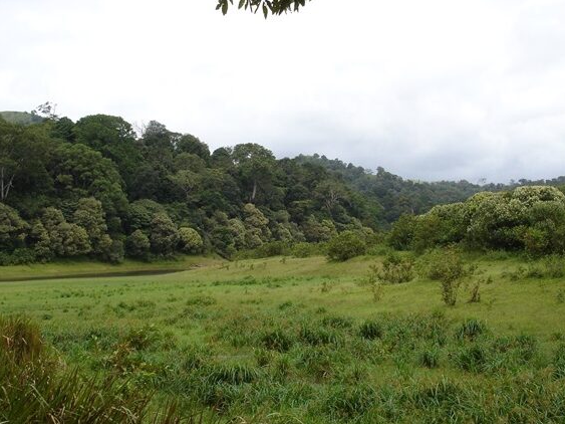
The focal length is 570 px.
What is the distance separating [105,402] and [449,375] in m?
7.05

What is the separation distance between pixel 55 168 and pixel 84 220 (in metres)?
12.1

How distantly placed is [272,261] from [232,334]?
30.7 metres

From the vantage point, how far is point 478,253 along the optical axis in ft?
102

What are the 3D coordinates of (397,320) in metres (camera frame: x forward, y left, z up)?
(14.70, -2.93, -2.75)

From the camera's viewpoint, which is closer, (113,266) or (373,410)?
(373,410)

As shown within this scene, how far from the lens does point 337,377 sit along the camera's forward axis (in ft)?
31.8

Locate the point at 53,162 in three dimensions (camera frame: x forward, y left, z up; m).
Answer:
(74.97, 30.54, 6.62)

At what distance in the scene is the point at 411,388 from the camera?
8.47m

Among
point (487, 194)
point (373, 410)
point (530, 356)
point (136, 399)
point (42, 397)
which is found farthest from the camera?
point (487, 194)

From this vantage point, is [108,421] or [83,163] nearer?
[108,421]

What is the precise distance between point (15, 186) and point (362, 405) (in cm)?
7321

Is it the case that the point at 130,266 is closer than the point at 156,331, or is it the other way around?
the point at 156,331

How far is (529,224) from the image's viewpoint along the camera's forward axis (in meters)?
29.6

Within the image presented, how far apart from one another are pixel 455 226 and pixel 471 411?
95.9 feet

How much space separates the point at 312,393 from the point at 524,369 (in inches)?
143

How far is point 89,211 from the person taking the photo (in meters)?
68.7

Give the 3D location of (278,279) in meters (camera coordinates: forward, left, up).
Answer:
(32.74, 0.24, -3.88)

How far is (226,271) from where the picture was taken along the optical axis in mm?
40995

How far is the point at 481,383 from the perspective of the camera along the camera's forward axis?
8.74 meters

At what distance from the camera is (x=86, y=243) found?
6549cm

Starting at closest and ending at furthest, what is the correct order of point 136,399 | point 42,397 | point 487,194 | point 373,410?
point 42,397 → point 136,399 → point 373,410 → point 487,194

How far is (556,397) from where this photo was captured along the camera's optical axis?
767 cm
